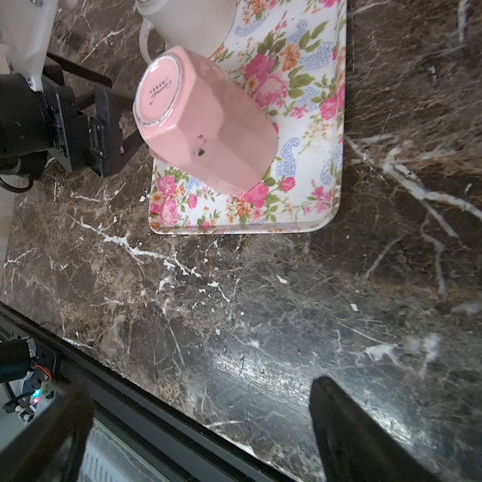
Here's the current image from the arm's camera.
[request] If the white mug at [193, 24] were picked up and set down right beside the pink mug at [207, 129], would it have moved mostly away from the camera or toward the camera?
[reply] toward the camera
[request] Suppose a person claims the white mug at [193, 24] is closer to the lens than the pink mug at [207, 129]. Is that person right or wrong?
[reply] wrong
